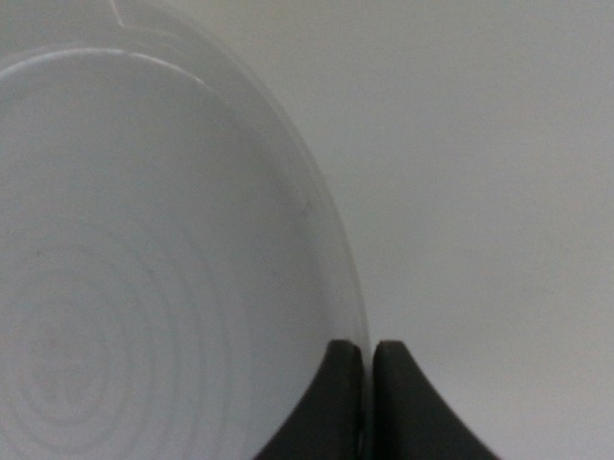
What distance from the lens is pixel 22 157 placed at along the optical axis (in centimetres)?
16.7

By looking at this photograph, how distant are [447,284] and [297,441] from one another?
136mm

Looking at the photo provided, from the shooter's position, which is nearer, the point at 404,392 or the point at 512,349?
the point at 404,392

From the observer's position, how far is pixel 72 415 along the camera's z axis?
163mm

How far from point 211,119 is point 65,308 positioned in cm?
6.6

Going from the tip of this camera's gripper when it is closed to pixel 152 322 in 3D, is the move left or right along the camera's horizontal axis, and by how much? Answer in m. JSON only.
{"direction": "left", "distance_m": 0.052}

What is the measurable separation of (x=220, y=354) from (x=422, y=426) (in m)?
0.079

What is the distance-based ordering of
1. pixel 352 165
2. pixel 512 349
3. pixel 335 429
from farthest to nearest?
pixel 352 165 → pixel 512 349 → pixel 335 429

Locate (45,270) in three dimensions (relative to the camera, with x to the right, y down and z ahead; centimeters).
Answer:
(-7.3, 1.1, 16.4)

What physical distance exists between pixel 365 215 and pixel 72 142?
10.4 centimetres

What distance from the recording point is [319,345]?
0.146 metres

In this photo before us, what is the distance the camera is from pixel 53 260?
163 millimetres

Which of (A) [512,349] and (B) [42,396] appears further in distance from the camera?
(A) [512,349]

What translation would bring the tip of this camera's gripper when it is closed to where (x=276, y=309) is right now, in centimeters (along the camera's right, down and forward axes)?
(-1.9, -1.2, 3.0)

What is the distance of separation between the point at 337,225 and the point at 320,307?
0.246 feet

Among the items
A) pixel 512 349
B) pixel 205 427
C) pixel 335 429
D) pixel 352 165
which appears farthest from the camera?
pixel 352 165

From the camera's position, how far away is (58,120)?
166 millimetres

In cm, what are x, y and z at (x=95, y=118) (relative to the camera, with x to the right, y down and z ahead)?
(-5.8, -3.1, 16.2)

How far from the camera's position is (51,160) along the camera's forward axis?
0.164 metres

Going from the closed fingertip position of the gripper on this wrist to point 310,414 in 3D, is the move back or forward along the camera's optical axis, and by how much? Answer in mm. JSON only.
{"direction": "back", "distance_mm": 32}

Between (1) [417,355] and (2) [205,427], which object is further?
(1) [417,355]

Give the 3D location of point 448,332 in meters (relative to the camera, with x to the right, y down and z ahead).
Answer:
(0.050, 0.037, 0.204)

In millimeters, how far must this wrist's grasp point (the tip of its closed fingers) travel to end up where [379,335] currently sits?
94

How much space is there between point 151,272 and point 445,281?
10.4cm

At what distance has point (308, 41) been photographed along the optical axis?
229 millimetres

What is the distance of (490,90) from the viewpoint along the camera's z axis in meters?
0.205

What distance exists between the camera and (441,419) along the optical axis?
0.085m
